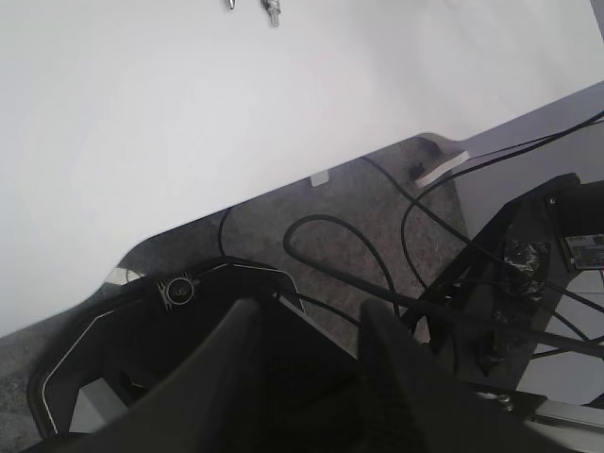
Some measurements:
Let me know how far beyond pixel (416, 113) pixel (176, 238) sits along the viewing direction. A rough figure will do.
54 centimeters
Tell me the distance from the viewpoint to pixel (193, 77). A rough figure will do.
36 centimeters
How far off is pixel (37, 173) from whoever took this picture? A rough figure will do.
30 centimeters
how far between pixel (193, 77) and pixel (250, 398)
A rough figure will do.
31 centimeters
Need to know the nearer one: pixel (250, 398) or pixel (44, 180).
pixel (250, 398)
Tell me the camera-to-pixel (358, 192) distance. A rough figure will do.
132 centimeters
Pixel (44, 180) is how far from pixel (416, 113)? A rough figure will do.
35 centimeters
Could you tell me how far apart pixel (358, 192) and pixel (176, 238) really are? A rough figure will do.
54 centimeters
